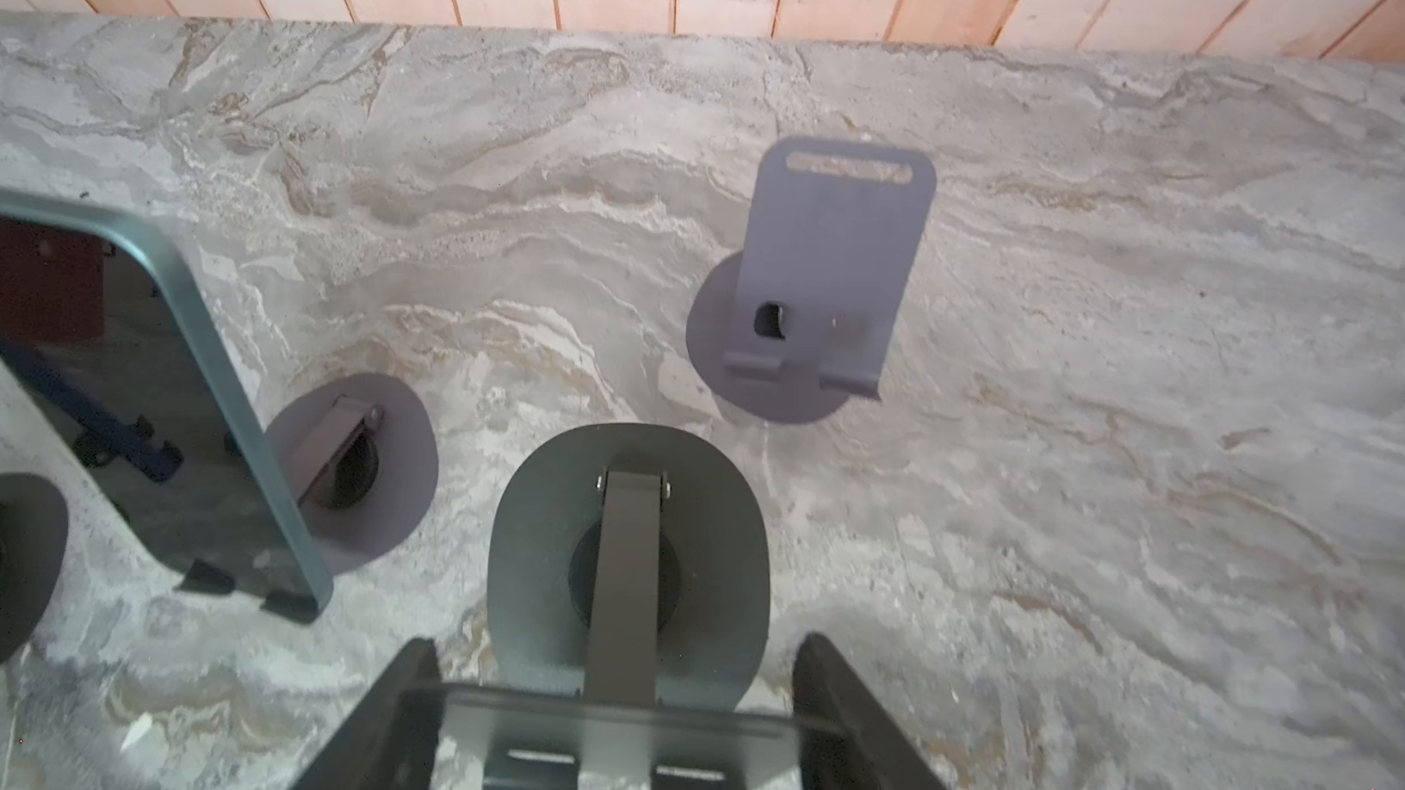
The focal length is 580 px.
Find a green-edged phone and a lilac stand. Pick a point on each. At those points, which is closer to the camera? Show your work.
Green-edged phone: pixel (121, 385), depth: about 14.9 cm
Lilac stand: pixel (836, 251), depth: about 20.4 cm
Depths: 14.9 < 20.4
Answer: green-edged phone
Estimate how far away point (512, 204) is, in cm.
31.5
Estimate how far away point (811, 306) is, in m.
0.213
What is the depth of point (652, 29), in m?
0.366
